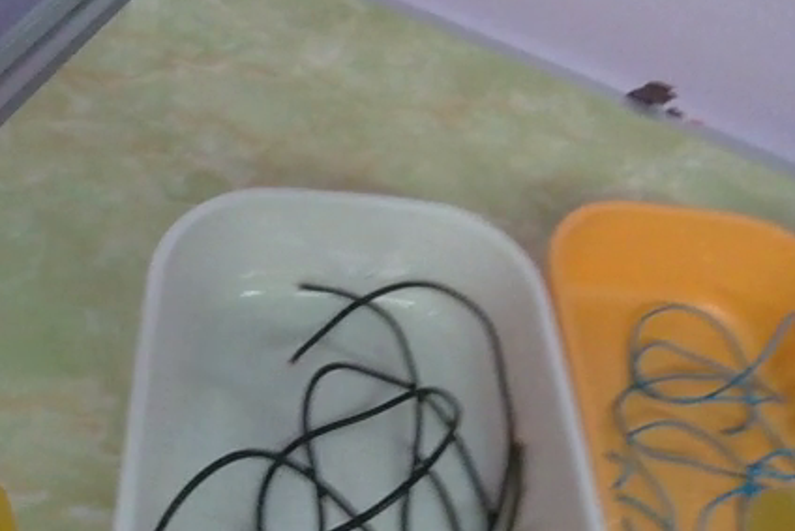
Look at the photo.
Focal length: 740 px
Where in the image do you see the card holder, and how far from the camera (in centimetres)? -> I don't see the card holder anywhere in the frame.
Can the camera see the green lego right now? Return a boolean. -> False
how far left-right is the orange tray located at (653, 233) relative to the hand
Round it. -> 14 cm to the right to line up with the orange tray located at (653, 233).
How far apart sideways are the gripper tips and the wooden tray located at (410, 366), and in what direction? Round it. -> The camera can't see the wooden tray from here.
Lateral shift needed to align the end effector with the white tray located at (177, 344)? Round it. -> Roughly 8 cm to the left for the white tray located at (177, 344).
